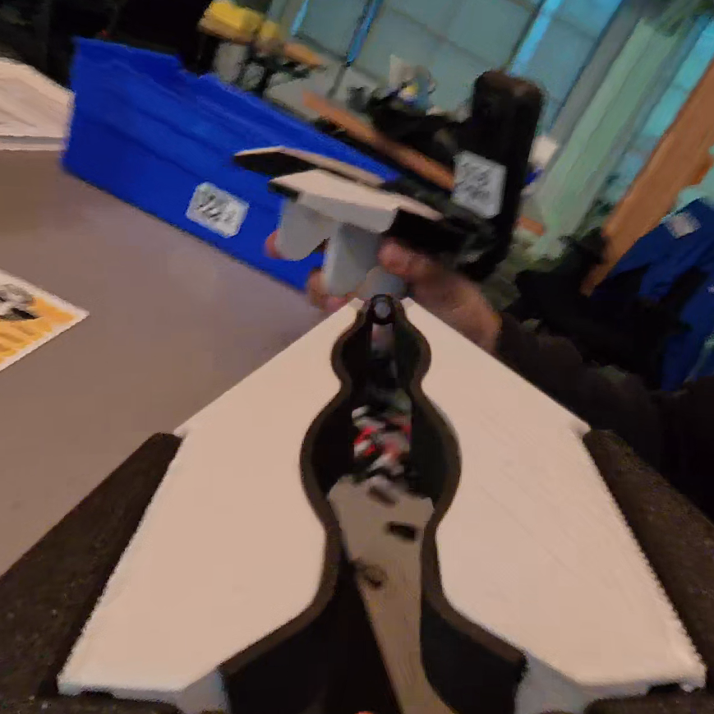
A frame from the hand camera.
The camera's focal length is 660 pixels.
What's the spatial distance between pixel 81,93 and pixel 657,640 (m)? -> 0.581 meters or so.
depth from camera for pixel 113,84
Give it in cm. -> Pixel 113,84 sits about 52.9 centimeters away.
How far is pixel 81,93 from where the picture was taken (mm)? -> I'd say 537 millimeters.
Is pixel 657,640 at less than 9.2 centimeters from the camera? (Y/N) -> Y
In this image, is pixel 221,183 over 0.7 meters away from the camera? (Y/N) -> N
